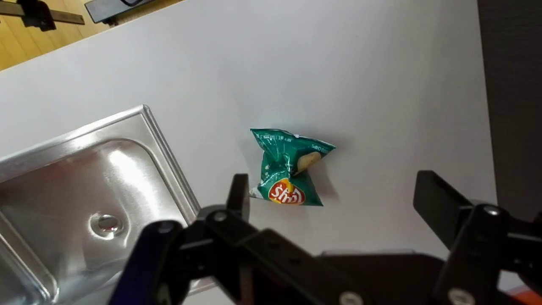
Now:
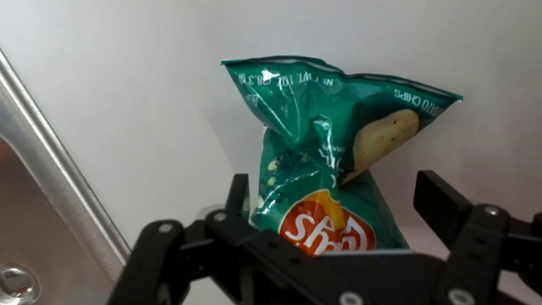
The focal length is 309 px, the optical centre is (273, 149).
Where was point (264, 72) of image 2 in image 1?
[266, 133]
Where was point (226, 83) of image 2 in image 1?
[247, 130]
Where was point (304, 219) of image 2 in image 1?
[278, 189]
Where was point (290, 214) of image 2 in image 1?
[273, 186]
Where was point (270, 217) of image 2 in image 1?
[265, 187]
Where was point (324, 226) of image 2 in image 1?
[286, 191]
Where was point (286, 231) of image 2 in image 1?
[271, 193]
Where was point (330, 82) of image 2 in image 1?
[290, 140]
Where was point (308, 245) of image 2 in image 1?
[279, 198]
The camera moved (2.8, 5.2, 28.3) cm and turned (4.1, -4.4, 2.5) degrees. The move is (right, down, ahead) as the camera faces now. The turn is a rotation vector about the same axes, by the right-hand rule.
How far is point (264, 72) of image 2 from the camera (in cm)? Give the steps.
Same point in image 1: (266, 133)
Lens distortion: small
With the camera's turn undone = (266, 133) rotated by (-4.1, 4.4, -2.5) degrees = (290, 155)
Disparity in y = 155 − 72 = 83 px
Pixels from centre = 155 − 149 = 6 px
Depth = (focal length × move down − pixels from centre × move ahead) / disparity = (309 × 5.2 − 6 × 28.3) / 83 = (1606.8 − 169.8) / 83 = 1437 / 83 = 17.3 cm
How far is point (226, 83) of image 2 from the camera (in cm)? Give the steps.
Same point in image 1: (247, 130)
Lens distortion: small
With the camera's turn undone = (247, 130) rotated by (-4.1, 4.4, -2.5) degrees = (270, 153)
Disparity in y = 153 − 83 = 70 px
Pixels from centre = 153 − 149 = 4 px
Depth = (focal length × move down − pixels from centre × move ahead) / disparity = (309 × 5.2 − 4 × 28.3) / 70 = (1606.8 − 113.2) / 70 = 1493.6 / 70 = 21.3 cm
